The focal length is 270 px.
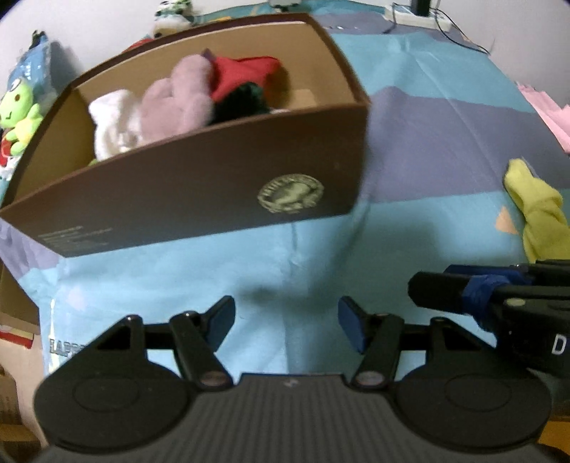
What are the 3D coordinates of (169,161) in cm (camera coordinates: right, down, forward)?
(-7.0, -4.3, 13.5)

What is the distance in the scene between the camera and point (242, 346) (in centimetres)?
18.1

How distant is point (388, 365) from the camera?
0.064 m

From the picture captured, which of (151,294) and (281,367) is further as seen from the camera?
(151,294)

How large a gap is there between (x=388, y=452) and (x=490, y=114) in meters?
0.439

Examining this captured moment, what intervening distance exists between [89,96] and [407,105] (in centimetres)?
42.2

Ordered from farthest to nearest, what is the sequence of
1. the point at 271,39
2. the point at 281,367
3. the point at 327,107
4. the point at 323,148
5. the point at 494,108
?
the point at 494,108 > the point at 271,39 > the point at 281,367 > the point at 323,148 > the point at 327,107

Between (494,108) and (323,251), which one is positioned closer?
(323,251)

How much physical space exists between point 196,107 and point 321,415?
219 mm

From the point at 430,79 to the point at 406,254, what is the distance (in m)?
0.309

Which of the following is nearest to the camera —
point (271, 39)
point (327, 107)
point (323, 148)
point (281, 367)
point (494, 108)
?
point (327, 107)

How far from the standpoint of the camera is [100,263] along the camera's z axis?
0.707 ft

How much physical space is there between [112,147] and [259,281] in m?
0.193

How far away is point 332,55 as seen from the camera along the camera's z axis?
17.3 cm

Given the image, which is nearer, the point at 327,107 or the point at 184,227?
the point at 327,107

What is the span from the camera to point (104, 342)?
66mm

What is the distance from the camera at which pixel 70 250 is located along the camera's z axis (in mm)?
205

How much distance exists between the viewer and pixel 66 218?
0.155 metres

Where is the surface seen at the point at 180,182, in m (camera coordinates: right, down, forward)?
(-0.071, -0.034, 0.153)

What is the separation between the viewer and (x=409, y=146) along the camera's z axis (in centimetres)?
25.5

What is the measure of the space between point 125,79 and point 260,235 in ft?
0.899

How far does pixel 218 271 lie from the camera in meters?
0.207

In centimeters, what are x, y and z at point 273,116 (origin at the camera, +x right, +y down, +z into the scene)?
(-1.0, -6.0, 12.3)
